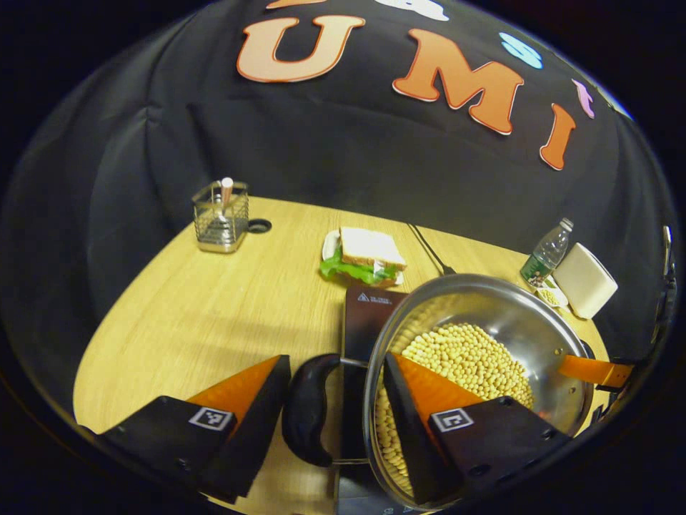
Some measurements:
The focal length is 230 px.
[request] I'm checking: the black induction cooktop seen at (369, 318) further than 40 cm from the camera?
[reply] No.
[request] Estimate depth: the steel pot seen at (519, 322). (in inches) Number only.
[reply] 7.7
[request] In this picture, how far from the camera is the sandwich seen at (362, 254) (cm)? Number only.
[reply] 33.5
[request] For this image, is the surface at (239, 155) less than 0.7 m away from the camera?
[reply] Yes.
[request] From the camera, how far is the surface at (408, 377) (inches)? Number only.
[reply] 4.2
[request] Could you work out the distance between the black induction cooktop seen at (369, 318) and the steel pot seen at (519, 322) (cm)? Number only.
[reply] 18.2
